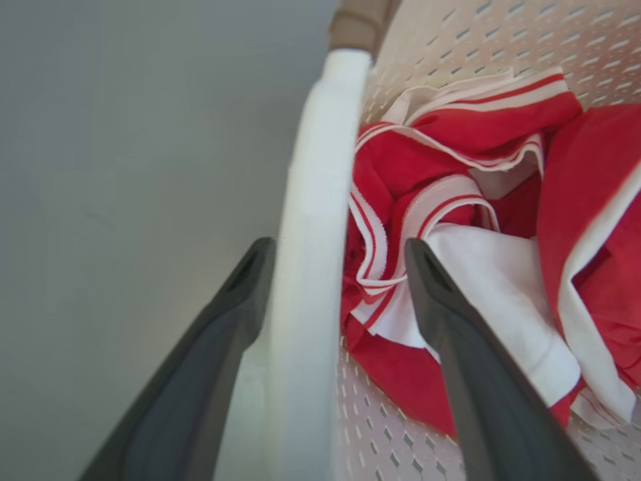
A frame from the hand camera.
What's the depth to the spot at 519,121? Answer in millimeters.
155 millimeters
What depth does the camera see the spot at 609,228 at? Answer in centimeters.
11.5 centimeters
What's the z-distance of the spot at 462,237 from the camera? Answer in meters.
0.165 meters
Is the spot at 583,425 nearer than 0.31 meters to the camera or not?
yes
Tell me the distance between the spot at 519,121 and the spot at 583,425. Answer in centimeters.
19.2 centimeters
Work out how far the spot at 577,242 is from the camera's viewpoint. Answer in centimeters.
12.3 centimeters
